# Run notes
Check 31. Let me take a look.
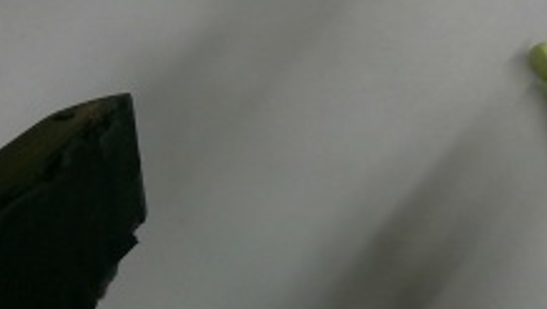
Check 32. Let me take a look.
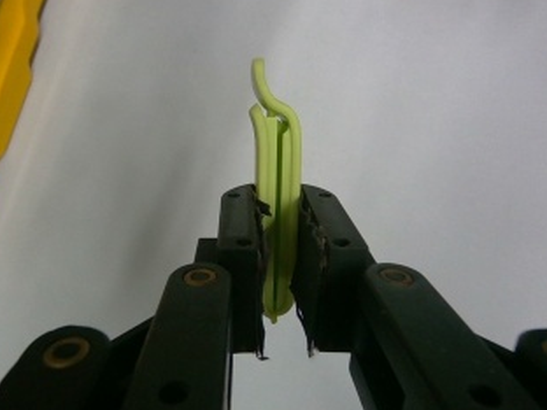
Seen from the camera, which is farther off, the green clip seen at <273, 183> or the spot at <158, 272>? The spot at <158, 272>
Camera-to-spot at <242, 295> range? 7.7 centimetres
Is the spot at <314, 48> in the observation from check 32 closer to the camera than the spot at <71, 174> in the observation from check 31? No
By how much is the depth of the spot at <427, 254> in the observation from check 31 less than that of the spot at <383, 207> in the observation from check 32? 7.8 centimetres
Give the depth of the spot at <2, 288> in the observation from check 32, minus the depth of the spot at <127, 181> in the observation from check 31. 12.7 centimetres
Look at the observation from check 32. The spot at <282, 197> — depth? 9.2 centimetres
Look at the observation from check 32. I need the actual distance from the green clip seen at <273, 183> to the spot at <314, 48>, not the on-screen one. 15.8 centimetres
